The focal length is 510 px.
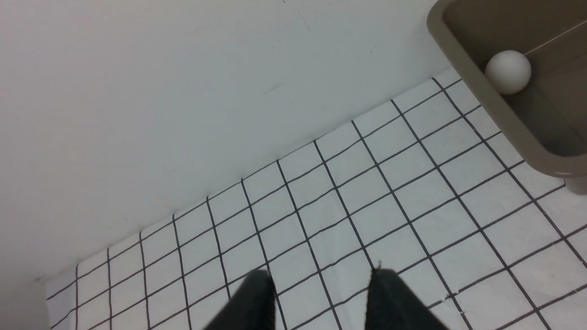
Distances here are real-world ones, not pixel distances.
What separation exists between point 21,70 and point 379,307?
17.58 inches

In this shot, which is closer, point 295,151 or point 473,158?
point 473,158

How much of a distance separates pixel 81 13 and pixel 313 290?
308mm

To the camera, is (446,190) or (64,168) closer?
(446,190)

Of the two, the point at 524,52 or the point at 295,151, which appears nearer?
the point at 524,52

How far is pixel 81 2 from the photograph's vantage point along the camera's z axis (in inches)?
16.55

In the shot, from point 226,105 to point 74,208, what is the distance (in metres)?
0.21

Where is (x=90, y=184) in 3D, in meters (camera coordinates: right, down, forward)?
(-0.219, 0.021, 0.558)

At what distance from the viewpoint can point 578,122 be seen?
17.22 inches

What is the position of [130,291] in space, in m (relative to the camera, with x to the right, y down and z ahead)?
(-0.181, 0.141, 0.571)

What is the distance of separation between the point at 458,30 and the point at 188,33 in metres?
0.25

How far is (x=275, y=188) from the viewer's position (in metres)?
0.56

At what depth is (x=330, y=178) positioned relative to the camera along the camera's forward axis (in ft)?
1.74

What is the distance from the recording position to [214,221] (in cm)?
57.4

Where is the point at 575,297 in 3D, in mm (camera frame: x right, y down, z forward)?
(203, 95, 360)

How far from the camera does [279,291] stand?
48.1cm

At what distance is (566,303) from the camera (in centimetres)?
36.1

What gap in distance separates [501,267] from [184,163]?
339 mm

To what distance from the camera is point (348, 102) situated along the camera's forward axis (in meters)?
0.55

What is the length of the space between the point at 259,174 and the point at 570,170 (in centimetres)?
33.8

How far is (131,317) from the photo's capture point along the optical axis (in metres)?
0.55

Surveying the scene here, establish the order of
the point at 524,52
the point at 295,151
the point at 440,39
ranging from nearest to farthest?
the point at 440,39 → the point at 524,52 → the point at 295,151

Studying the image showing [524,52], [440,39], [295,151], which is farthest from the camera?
[295,151]
